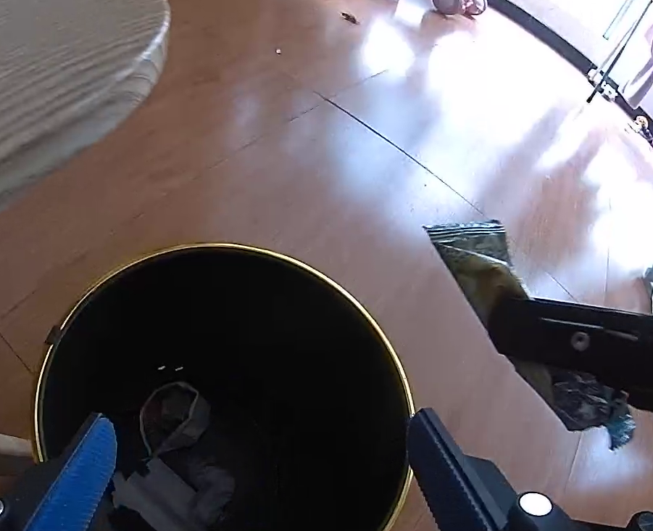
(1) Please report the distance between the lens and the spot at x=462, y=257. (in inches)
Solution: 6.0 in
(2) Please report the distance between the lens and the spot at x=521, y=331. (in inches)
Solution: 5.2 in
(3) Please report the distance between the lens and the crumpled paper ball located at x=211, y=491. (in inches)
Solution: 15.7 in
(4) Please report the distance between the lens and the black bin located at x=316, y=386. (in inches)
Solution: 15.1 in
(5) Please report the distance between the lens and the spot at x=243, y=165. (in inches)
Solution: 29.5 in
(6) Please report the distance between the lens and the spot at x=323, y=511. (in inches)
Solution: 13.8 in
